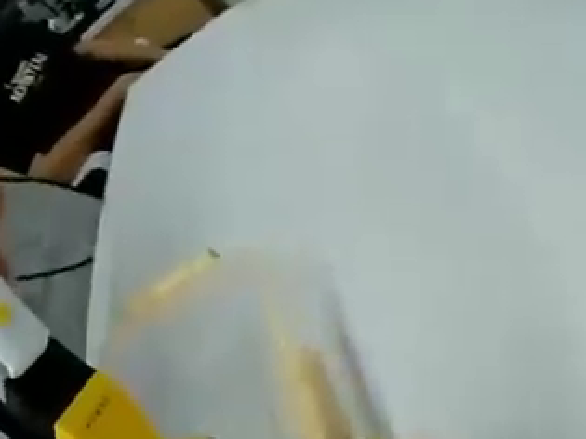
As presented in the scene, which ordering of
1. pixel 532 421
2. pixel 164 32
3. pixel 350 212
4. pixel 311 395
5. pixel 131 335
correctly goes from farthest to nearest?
pixel 164 32, pixel 131 335, pixel 350 212, pixel 311 395, pixel 532 421

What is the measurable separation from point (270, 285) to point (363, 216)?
69 millimetres

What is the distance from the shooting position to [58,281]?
36.3 cm

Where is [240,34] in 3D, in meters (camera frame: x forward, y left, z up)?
(0.465, 0.064, 0.240)

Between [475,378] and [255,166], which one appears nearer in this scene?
[475,378]

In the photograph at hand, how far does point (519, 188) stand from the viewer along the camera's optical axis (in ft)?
0.601

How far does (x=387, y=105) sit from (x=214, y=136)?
0.166 meters

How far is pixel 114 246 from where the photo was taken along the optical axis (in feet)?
1.180

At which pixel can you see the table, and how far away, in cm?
[562, 192], 16.9 cm

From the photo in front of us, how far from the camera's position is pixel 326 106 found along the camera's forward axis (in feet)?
0.967

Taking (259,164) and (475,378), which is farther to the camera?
(259,164)

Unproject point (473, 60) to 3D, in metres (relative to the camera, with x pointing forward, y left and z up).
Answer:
(0.246, -0.128, 0.117)

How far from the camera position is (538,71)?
212 mm

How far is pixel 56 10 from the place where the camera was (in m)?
2.568

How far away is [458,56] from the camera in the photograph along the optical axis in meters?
0.254

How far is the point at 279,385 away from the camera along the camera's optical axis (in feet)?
0.642

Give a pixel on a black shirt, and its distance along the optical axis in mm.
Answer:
[23, 90], 717 mm

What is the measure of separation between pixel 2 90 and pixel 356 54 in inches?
32.04

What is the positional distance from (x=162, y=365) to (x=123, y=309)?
0.262ft

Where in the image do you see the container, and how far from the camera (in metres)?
[227,378], 0.215 metres
